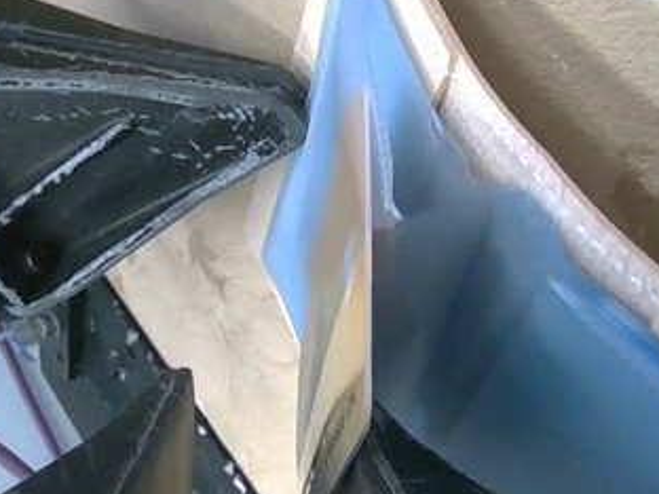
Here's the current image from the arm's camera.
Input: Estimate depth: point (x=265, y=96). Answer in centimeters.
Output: Maybe 16.9 centimetres.
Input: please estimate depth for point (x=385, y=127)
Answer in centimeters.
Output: Maybe 14.8 centimetres.
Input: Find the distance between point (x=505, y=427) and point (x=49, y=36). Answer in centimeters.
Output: Just about 12.0 centimetres.
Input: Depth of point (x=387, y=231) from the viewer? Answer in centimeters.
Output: Point (x=387, y=231) sits about 14.5 centimetres away.
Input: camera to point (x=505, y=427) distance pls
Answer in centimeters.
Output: That's 14.1 centimetres.
